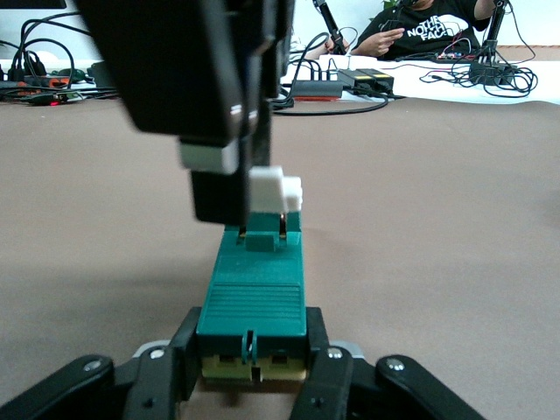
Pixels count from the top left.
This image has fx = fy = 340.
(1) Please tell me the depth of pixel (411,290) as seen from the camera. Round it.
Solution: The z-distance from the camera to pixel (411,290) is 19 cm.
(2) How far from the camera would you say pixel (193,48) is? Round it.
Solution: Pixel (193,48) has a depth from the camera of 9 cm.
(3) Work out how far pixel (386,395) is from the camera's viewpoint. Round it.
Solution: The photo places pixel (386,395) at a depth of 10 cm.
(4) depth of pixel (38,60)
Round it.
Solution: The distance from the camera to pixel (38,60) is 70 cm.
